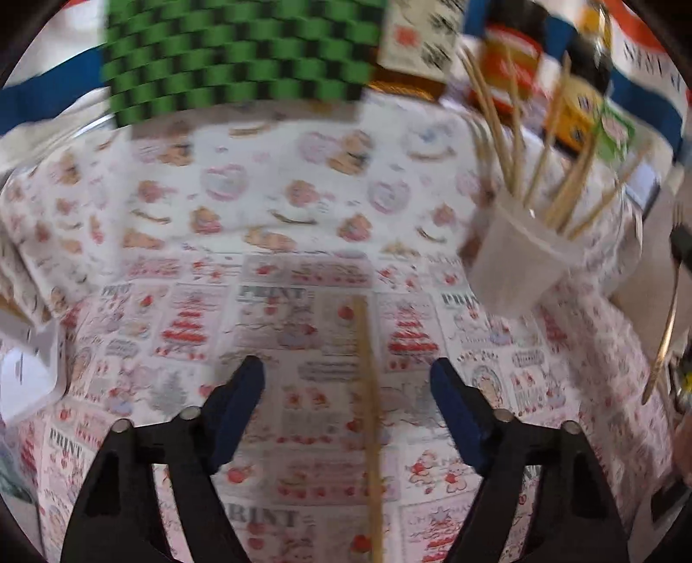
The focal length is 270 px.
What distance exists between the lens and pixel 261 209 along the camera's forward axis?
8.02 inches

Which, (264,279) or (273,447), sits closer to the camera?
(273,447)

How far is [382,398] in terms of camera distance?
0.164m

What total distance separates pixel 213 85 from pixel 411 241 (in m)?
0.217

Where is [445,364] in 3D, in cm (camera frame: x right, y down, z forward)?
(4.1, 3.0, 9.9)

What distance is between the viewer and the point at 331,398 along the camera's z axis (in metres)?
0.161

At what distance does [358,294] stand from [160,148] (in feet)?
0.663

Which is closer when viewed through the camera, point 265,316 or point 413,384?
point 413,384

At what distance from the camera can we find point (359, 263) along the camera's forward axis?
0.811 ft

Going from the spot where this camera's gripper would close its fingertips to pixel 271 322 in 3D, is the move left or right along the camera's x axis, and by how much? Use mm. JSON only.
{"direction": "left", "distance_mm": 55}

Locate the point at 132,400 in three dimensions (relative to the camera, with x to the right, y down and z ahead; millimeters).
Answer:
(-151, 79, 131)

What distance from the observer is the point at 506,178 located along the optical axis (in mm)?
169

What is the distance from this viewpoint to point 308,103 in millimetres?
143

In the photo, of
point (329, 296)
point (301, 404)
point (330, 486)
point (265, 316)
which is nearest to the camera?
point (330, 486)

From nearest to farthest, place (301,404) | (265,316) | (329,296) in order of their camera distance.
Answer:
(301,404), (265,316), (329,296)

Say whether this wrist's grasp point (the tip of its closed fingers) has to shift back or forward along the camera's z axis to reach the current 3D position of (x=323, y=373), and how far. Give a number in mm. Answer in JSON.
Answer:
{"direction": "forward", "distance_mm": 41}

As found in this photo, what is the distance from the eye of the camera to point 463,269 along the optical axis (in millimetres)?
263

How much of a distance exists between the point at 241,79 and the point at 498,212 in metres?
0.210

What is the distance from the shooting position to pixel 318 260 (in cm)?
24.3

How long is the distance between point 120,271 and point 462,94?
40.2cm

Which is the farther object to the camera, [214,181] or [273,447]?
[214,181]

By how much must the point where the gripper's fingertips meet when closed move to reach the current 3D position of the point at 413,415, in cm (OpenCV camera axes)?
(4.6, 4.9, 2.7)

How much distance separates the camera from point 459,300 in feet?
0.760

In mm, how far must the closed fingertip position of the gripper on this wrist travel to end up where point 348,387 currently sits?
47

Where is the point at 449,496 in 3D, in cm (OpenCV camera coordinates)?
(6.6, 13.0, 11.9)

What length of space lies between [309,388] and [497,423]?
12.3 cm

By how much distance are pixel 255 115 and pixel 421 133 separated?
12.0 cm
